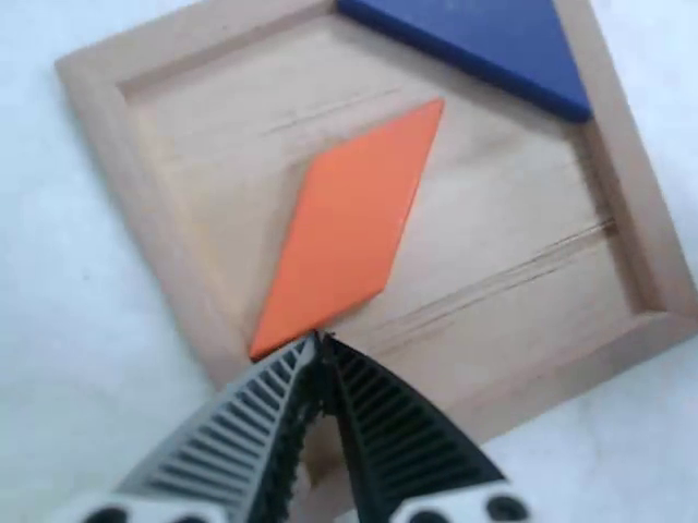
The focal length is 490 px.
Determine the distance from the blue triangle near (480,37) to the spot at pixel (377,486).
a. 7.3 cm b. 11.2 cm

b.

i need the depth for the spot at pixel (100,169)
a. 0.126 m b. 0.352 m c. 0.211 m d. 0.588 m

a.

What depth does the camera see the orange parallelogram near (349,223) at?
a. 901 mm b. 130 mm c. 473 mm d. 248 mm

b.

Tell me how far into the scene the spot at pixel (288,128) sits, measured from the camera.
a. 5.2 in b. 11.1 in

a.

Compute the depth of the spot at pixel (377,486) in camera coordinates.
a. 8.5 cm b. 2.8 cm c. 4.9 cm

a.

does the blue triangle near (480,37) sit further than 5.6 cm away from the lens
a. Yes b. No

a.

